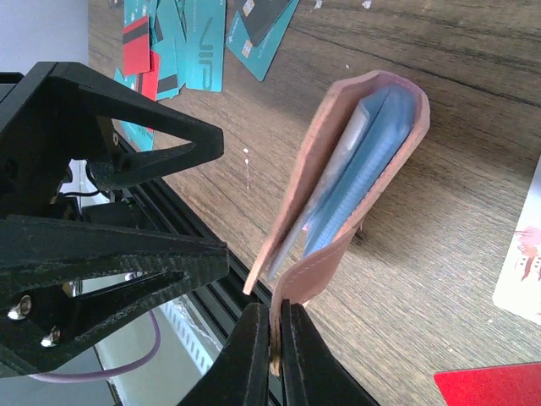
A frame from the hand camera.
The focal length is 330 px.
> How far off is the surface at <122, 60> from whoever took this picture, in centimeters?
40.8
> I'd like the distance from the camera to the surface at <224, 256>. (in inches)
4.5
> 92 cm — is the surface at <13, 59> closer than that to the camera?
yes
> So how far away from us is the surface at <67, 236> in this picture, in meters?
0.093
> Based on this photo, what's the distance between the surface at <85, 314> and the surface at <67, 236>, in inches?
1.7
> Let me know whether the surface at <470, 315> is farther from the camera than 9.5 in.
no
